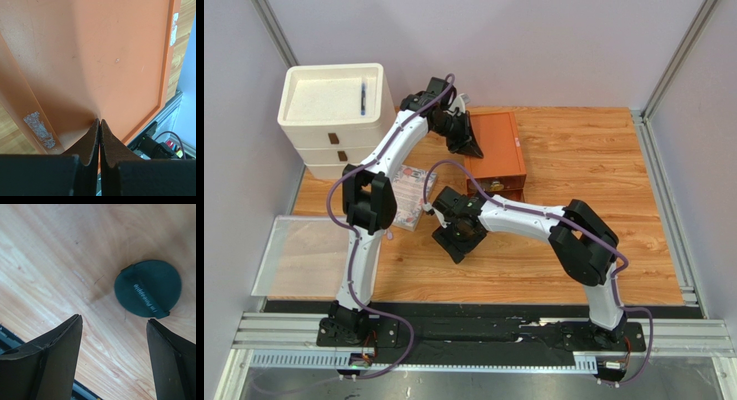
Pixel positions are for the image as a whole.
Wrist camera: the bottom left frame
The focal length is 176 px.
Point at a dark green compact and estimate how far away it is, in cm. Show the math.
Pixel: (148, 288)
Edge pixels: (114, 284), (180, 292)
Span in the image = √((180 - 114)² + (292 - 284)²) = 66 px
Physical span ≈ 5.2 cm
Depth = focal length × physical span / span in the image = 176 × 5.2 / 66 = 13.9 cm
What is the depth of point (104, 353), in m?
0.197
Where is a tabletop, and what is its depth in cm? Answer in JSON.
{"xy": [24, 256], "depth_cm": 14.3}
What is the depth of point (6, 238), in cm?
13.6
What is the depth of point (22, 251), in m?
0.140
